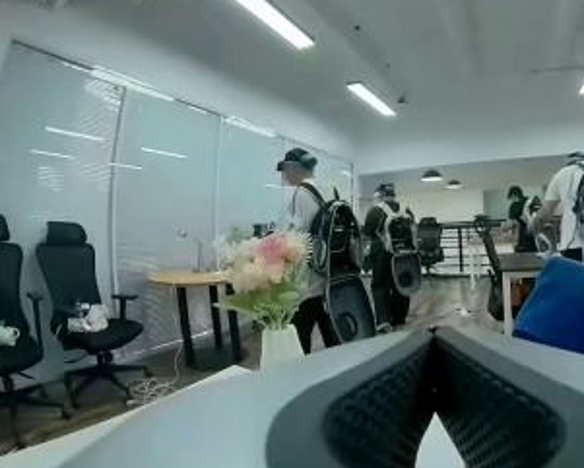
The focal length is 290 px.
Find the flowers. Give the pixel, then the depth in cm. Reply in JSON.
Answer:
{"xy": [262, 272], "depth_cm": 41.7}

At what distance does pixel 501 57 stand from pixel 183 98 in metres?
4.280

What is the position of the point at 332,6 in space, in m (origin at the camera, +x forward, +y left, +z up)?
(3.003, -0.267, 2.721)

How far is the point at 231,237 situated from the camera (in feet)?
1.644

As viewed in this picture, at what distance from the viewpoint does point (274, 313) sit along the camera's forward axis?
17.25 inches

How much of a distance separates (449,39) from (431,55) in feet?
1.482

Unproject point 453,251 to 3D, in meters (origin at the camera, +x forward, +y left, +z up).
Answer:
(4.816, -2.848, -0.398)

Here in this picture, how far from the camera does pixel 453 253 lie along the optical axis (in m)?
4.814

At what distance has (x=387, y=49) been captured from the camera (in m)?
3.643

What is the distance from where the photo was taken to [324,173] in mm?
4906

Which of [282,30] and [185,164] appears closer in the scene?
[282,30]

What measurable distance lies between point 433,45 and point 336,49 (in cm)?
140.8

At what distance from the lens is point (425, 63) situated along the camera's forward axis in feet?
12.232

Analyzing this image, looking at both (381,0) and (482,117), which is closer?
(381,0)

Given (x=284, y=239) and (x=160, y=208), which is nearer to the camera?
(x=284, y=239)

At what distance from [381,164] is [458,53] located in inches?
100.07

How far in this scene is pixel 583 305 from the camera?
0.138 meters

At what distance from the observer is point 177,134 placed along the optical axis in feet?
9.950
